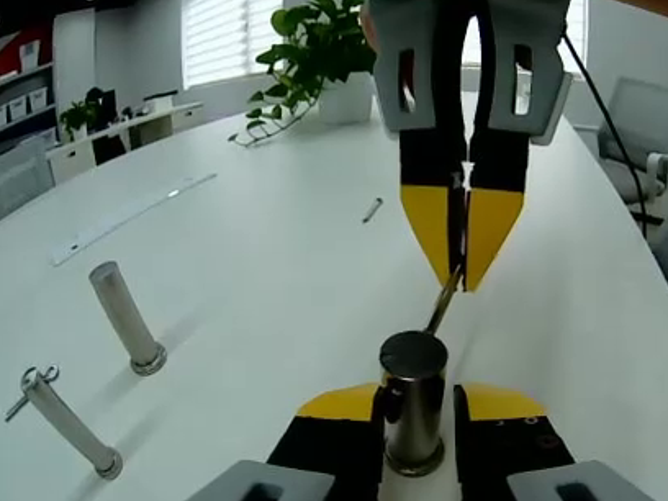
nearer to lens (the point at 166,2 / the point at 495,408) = The point at 495,408
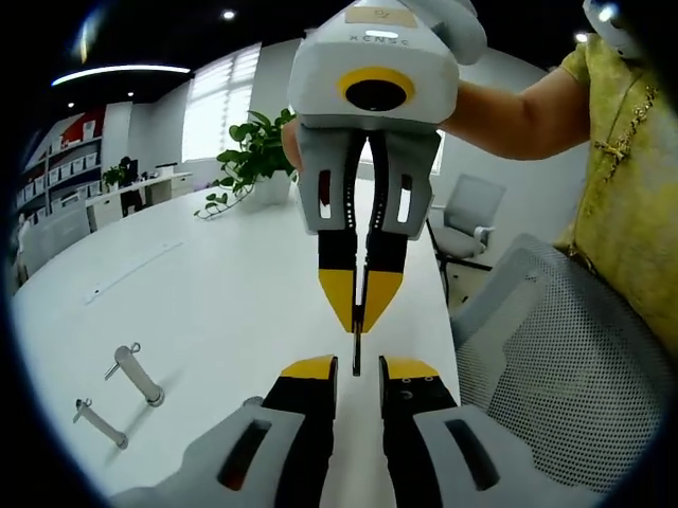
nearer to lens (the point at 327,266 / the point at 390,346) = The point at 327,266
